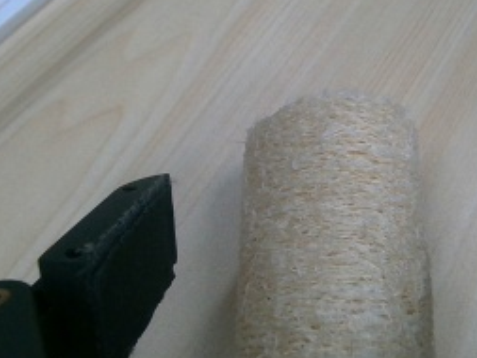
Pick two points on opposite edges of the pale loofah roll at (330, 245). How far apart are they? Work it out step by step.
Real size ≈ 4.4 cm
Edge pixels: (242, 245), (425, 245)
Size in the image = 425 - 242 = 183 px
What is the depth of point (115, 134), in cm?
15.1
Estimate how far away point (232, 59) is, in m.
0.16
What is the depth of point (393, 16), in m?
0.17
